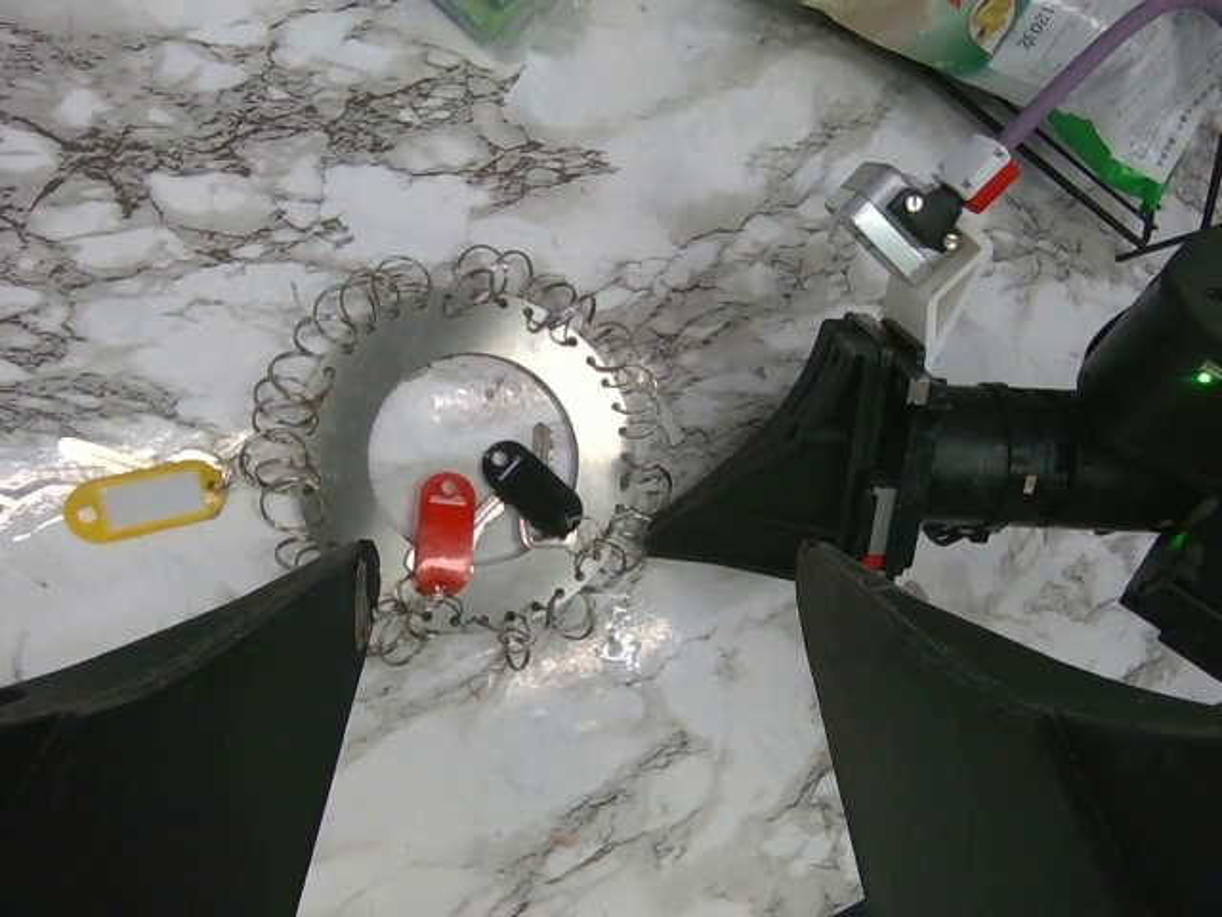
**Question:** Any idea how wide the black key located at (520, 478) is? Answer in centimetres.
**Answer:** 2 centimetres

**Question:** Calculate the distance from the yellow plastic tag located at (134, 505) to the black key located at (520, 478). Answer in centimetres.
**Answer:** 14 centimetres

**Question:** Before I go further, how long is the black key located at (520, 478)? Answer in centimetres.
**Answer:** 5 centimetres

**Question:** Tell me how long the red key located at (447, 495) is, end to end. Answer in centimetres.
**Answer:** 5 centimetres

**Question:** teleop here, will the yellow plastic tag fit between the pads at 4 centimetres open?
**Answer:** Yes

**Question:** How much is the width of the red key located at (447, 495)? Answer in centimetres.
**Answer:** 2 centimetres

